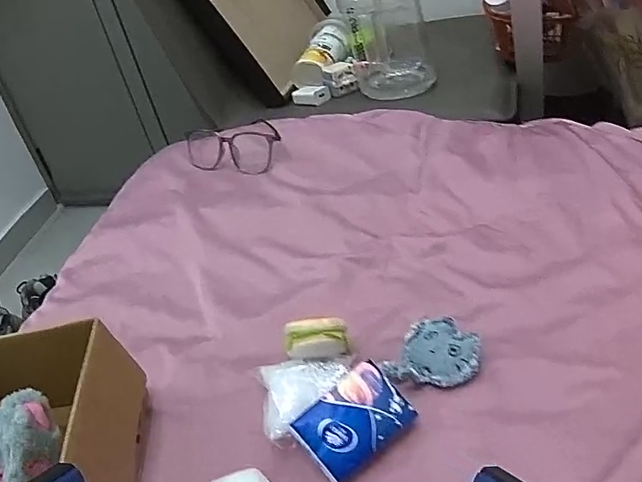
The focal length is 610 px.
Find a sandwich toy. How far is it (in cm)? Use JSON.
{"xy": [321, 337], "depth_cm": 45.0}
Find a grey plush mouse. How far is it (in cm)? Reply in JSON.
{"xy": [9, 442], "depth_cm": 41.9}
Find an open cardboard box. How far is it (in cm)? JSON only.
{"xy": [106, 406], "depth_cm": 42.1}
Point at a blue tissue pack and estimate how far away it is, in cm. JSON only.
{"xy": [353, 424], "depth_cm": 39.1}
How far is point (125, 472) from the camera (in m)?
0.43
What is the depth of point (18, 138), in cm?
166.7
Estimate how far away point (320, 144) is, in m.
0.70
